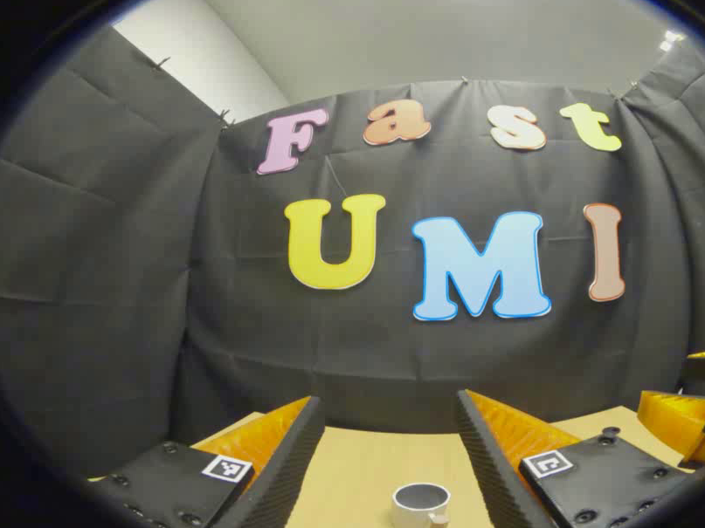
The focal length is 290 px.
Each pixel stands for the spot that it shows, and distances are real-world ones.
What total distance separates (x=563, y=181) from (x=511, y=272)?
300 mm

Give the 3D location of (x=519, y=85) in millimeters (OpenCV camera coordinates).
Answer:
(463, -610, 551)

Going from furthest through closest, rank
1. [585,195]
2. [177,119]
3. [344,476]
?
1. [177,119]
2. [585,195]
3. [344,476]

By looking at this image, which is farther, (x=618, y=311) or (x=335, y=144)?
(x=335, y=144)

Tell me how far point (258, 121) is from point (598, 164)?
1.017m

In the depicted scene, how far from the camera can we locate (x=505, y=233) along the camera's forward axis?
0.520 m

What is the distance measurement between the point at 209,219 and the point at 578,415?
1.163 metres

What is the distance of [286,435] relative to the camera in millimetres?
91

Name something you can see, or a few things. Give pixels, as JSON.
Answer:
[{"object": "tabletop", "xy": [345, 492]}, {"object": "cup", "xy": [420, 506]}]

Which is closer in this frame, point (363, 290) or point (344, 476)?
point (344, 476)

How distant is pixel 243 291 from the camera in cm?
67.7

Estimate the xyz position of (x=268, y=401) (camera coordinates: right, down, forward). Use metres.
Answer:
(-0.230, 0.399, 0.626)

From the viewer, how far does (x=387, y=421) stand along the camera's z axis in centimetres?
54.3

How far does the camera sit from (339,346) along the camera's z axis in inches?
23.53

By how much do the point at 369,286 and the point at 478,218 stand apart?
28.9 centimetres

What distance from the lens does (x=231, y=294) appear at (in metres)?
0.683

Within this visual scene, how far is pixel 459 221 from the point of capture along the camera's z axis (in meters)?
0.554

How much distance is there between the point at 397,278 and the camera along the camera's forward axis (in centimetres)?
58.6
